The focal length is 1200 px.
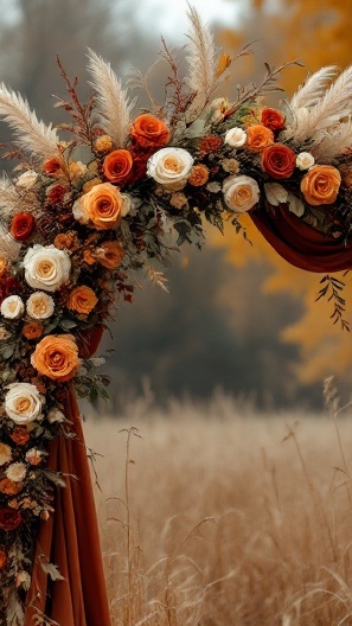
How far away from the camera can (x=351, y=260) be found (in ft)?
14.1

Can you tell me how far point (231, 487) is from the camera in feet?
22.7

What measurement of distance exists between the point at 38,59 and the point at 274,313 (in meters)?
7.30

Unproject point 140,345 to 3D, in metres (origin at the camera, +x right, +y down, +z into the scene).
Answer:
(-0.72, 0.66, 24.35)

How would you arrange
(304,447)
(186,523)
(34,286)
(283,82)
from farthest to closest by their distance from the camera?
1. (283,82)
2. (304,447)
3. (186,523)
4. (34,286)

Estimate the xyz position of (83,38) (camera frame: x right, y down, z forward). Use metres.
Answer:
(-1.79, -5.30, 23.90)

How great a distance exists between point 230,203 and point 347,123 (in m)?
0.50

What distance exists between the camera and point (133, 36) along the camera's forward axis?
961 inches

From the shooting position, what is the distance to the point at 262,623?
228 inches

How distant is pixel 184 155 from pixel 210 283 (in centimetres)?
2101

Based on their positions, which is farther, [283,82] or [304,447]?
[283,82]

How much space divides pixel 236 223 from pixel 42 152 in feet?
2.35

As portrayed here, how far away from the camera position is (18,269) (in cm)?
415

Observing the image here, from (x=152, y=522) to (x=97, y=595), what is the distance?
2.05 m

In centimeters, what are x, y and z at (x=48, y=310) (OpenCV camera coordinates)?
(-43, -1, 405)

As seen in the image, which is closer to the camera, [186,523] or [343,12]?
[186,523]

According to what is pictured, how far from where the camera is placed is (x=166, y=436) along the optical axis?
8.23m

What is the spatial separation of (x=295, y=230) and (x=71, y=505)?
1.25 metres

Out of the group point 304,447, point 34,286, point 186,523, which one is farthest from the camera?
point 304,447

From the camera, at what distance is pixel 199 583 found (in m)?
6.00

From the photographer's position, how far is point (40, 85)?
23.3 metres

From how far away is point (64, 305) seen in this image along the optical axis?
4149 millimetres

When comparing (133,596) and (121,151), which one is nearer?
(121,151)
